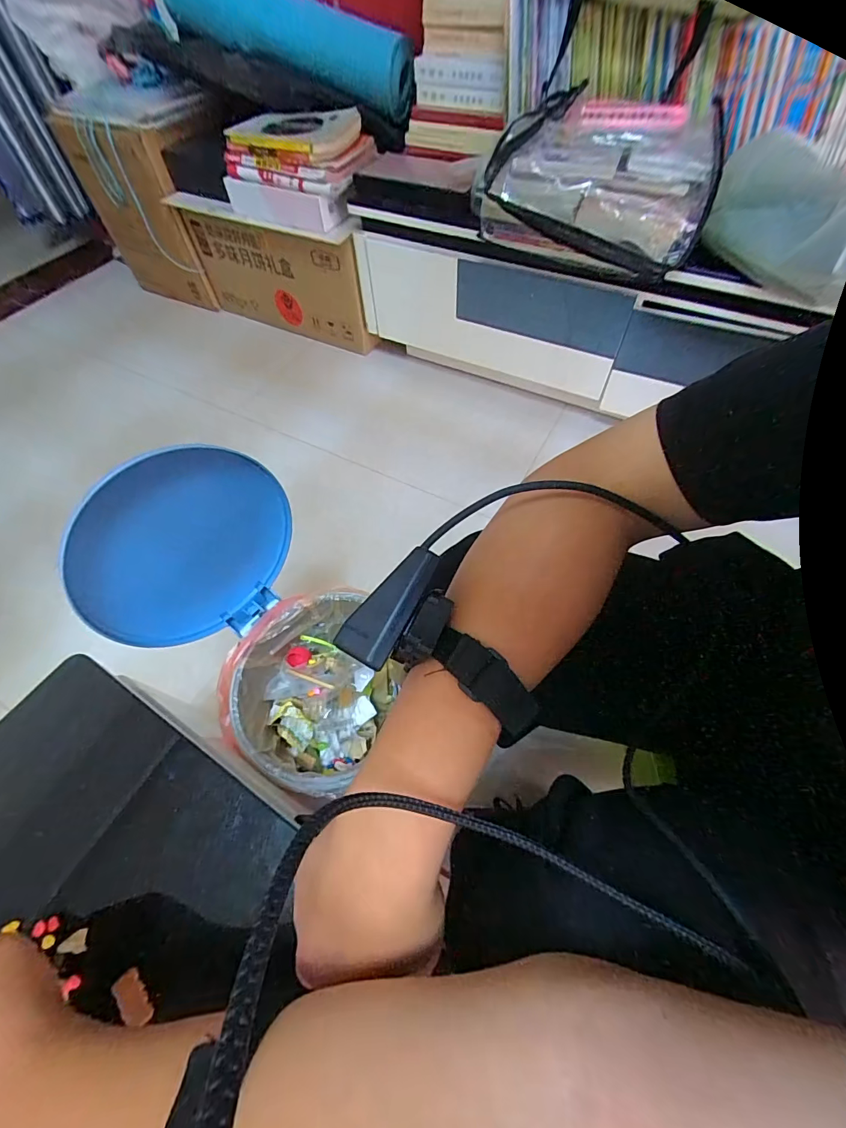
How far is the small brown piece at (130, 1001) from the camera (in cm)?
27.1
